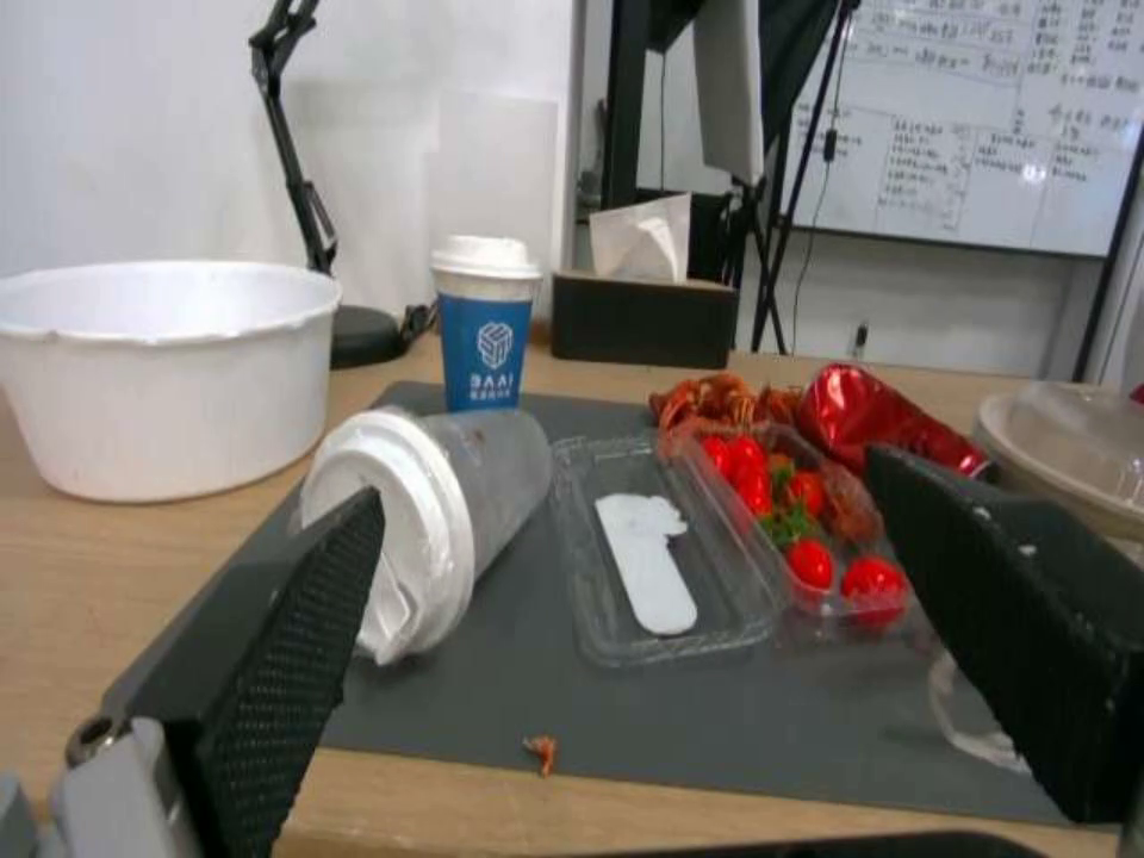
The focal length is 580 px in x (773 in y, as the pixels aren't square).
Operator: How long is the black tissue box at (657, 323) physically (inches)? No need to be exact.
Robot: Roughly 9 inches.
Operator: Roughly how far is the white round bowl at (161, 379) from the black tissue box at (657, 323) in the actual scene (inches)? No need to be exact.
Robot: Roughly 20 inches.
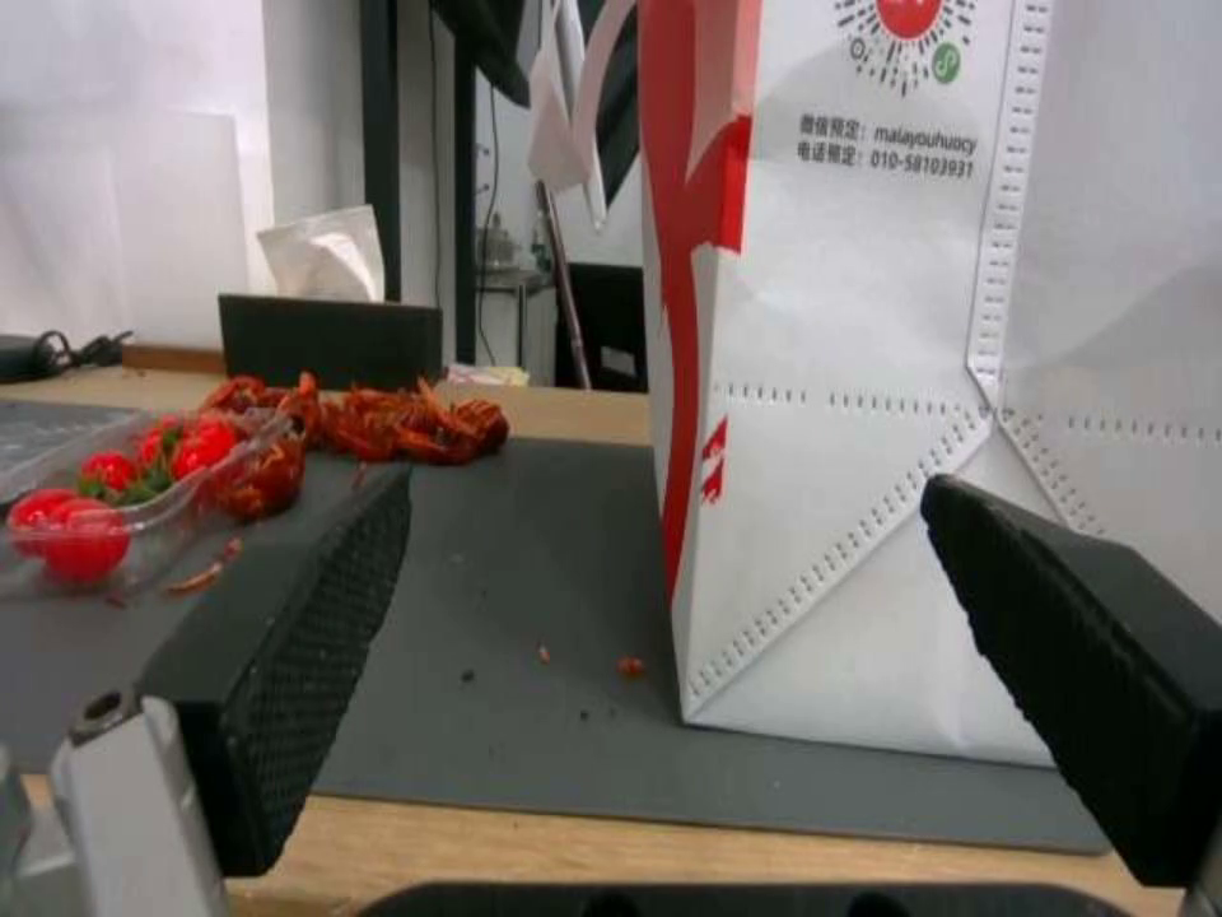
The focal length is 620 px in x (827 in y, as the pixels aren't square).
Operator: Roughly how far is the takeout bag at (905, 288) from the black tissue box at (379, 345) in the actual scene (inches)? No need to be exact.
Robot: Roughly 25 inches.
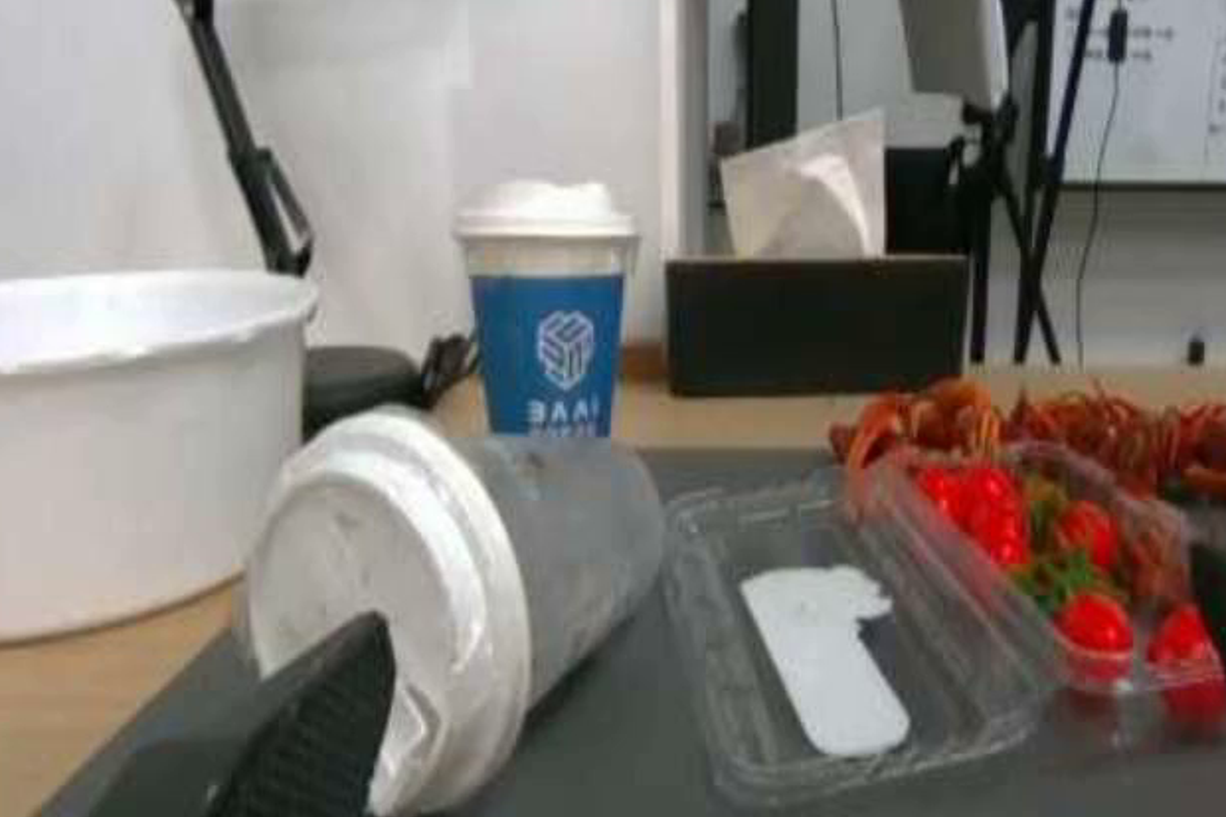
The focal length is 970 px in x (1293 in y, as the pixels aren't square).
Operator: Roughly how far is the black tissue box at (754, 325) from the cup at (544, 246) in the actual scene (inches)? No need to be exact.
Robot: Roughly 12 inches.
